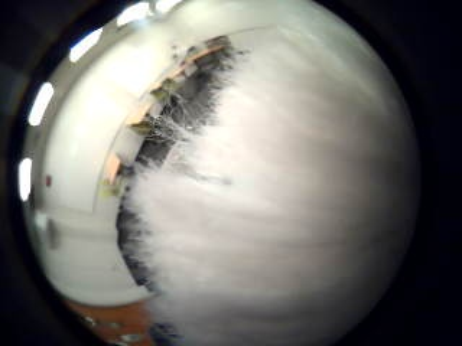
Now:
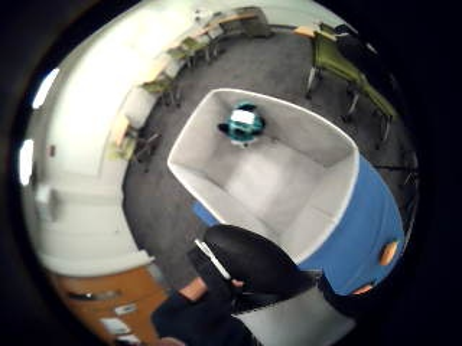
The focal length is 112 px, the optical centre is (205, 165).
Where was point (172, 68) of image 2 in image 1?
[155, 109]
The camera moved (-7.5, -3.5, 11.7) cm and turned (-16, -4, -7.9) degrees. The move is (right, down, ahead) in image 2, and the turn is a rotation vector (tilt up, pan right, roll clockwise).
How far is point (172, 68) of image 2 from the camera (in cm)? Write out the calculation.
Same point in image 1: (155, 109)
Lens distortion: too large to triangulate
Estimated depth ≈ 193.0 cm
